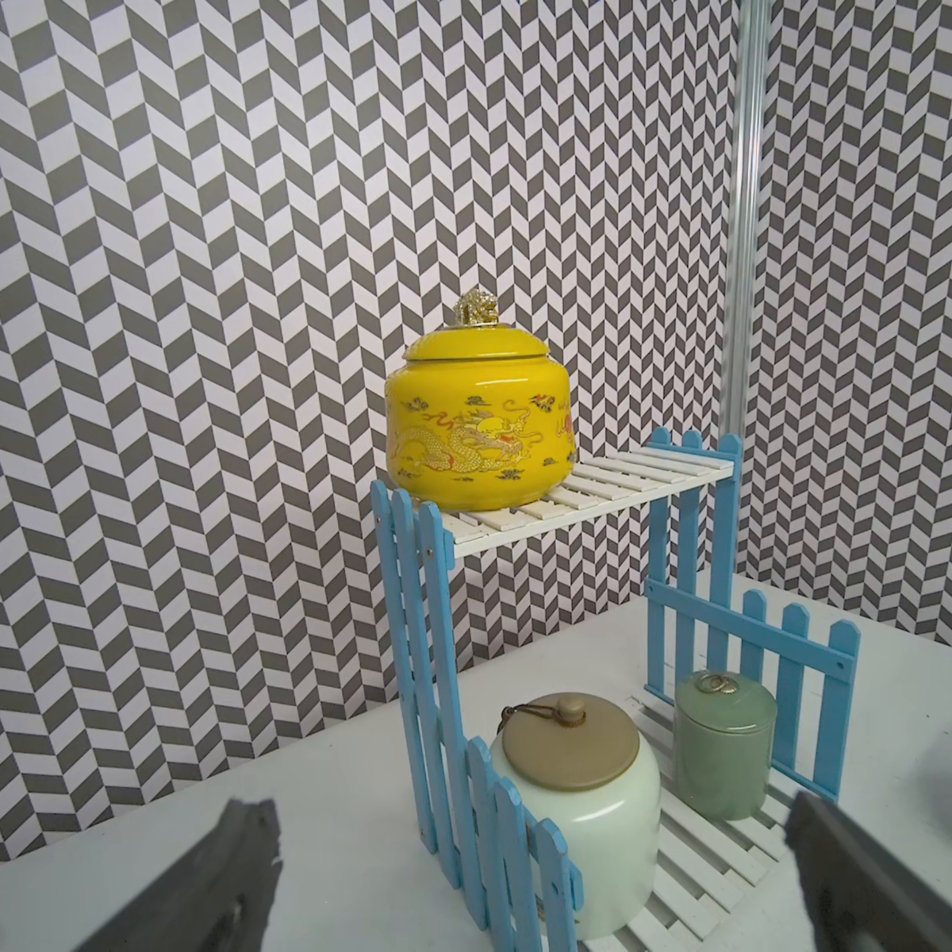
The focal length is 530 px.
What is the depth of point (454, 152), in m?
0.587
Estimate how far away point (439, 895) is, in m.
0.408
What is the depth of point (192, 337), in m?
0.487
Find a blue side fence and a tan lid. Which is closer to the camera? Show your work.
Blue side fence: pixel (489, 844), depth ≈ 33.3 cm
Tan lid: pixel (568, 735), depth ≈ 38.5 cm
Comparison: 33.3 < 38.5
Closer to the camera: blue side fence
